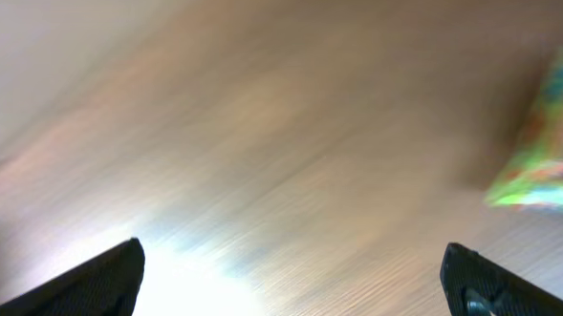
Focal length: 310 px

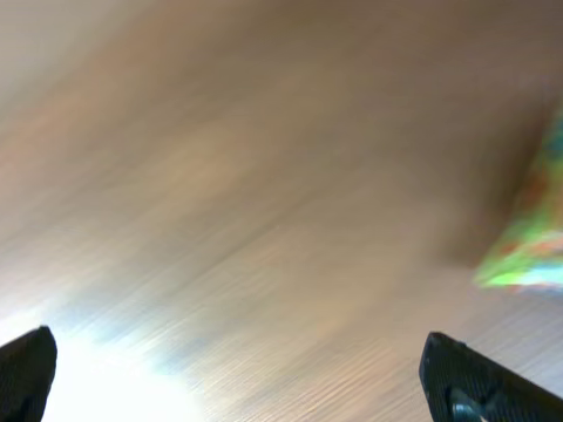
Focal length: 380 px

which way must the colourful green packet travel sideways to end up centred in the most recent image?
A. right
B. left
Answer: B
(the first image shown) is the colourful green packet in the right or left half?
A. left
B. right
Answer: B
